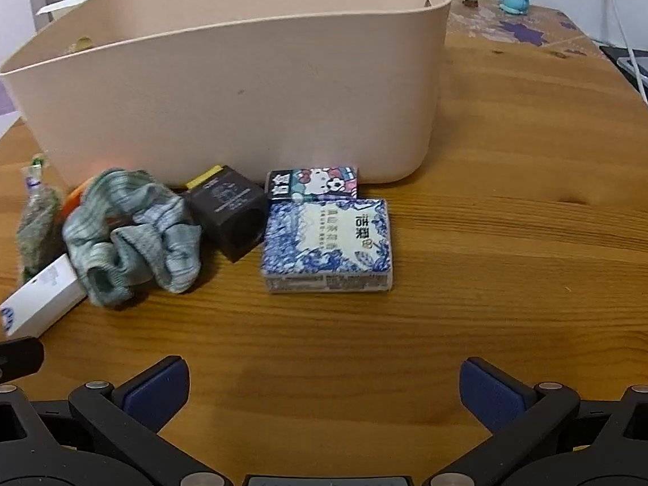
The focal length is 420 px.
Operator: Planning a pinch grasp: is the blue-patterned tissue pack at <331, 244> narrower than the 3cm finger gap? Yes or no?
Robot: no
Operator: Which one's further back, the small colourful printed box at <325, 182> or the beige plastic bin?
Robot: small colourful printed box
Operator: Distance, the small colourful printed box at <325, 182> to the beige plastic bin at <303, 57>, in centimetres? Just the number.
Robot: 7.5
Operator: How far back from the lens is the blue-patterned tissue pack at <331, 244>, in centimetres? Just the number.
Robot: 20.7
